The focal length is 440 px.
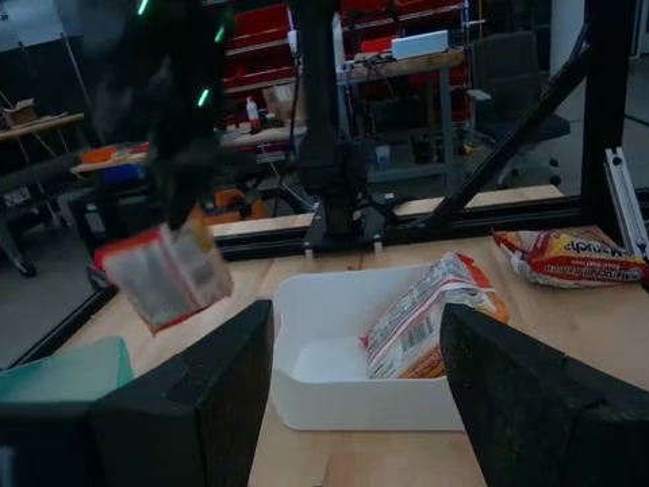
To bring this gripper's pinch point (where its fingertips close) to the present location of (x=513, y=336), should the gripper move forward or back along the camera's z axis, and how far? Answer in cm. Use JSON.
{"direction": "back", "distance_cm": 2.5}

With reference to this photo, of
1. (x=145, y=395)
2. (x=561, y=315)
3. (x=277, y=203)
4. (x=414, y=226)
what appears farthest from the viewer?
(x=277, y=203)

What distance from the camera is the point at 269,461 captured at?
1.149ft

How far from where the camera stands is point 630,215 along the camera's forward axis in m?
0.541

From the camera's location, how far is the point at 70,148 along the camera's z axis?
3.799 meters

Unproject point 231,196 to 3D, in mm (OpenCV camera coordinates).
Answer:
(-535, -269, 2534)

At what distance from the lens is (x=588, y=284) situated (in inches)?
18.85

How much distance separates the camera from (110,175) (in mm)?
3118

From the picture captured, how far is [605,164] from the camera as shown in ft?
1.890

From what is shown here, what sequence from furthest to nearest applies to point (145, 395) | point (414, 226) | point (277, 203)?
point (277, 203) → point (414, 226) → point (145, 395)

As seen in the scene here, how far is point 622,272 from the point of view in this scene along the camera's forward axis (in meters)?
0.473

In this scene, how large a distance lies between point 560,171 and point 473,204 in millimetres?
2875

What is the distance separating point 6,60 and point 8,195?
4.103 feet

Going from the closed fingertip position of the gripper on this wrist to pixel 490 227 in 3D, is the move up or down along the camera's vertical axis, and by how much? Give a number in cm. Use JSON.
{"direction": "up", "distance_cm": 4.3}

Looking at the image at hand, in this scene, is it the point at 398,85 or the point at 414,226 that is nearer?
the point at 414,226

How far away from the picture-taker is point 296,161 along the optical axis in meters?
0.633

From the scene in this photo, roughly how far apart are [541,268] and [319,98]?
365mm

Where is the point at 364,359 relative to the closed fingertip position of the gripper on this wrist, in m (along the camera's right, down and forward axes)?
(0.030, 0.097, 0.333)

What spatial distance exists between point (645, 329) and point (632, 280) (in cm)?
8.3

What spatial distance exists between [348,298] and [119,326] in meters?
0.342

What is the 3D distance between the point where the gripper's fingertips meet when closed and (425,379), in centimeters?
24.6

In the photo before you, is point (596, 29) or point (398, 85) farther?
point (398, 85)

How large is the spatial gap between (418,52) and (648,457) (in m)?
2.588

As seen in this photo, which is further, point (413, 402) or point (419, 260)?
point (419, 260)

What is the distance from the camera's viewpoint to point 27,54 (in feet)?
12.482

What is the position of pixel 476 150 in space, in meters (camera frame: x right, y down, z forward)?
(1.156, -0.704, 3.328)

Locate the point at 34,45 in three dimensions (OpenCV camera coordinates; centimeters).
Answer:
(-254.1, -173.5, 380.9)
